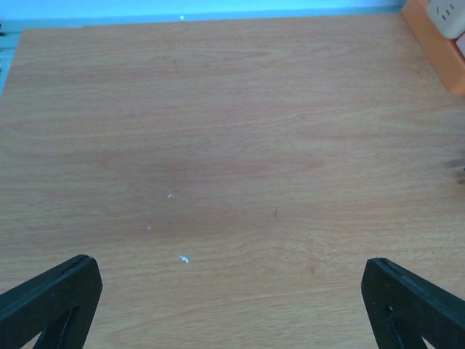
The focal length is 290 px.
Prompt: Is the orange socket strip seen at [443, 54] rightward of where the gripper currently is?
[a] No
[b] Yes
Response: b

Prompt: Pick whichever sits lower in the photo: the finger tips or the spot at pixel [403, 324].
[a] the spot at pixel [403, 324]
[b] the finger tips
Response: a

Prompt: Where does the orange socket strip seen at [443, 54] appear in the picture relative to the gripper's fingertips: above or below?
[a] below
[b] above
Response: b

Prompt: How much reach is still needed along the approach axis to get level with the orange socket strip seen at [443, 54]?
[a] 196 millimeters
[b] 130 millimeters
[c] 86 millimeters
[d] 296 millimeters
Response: d

